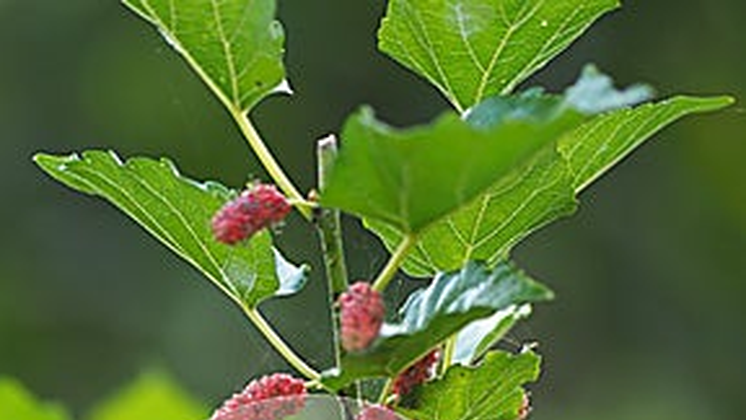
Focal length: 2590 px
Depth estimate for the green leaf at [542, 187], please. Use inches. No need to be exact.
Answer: Depth: 23 in.
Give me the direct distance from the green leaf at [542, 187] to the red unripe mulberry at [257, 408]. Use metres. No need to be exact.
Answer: About 0.08 m apart.
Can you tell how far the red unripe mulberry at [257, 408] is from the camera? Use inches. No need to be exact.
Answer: 23 in.
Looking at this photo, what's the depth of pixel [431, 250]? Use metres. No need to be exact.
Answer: Close to 0.60 m.
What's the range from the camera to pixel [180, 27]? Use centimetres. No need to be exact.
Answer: 60 cm.
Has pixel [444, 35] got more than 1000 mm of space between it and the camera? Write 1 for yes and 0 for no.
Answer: 0
